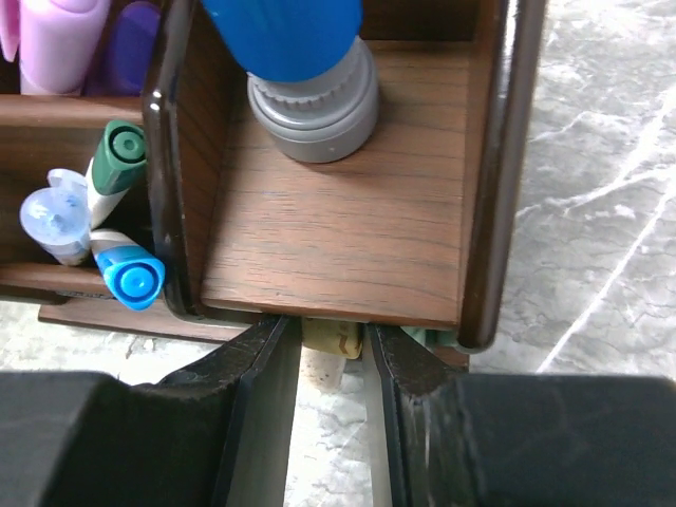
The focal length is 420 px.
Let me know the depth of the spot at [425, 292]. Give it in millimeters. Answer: Approximately 104 millimeters.
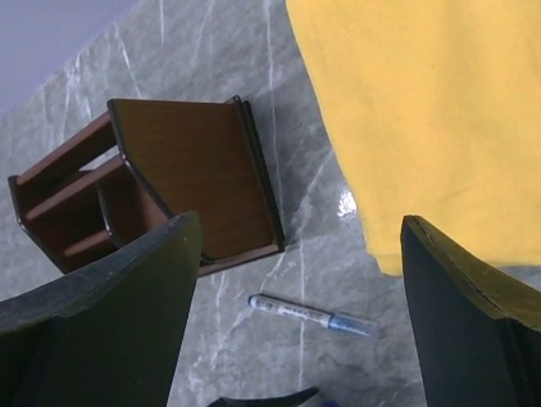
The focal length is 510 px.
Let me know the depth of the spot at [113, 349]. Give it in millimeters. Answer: Approximately 92 millimeters.
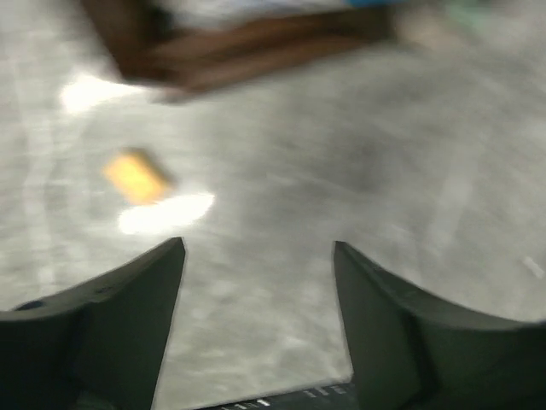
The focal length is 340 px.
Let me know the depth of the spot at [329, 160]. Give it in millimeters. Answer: Approximately 222 millimeters.
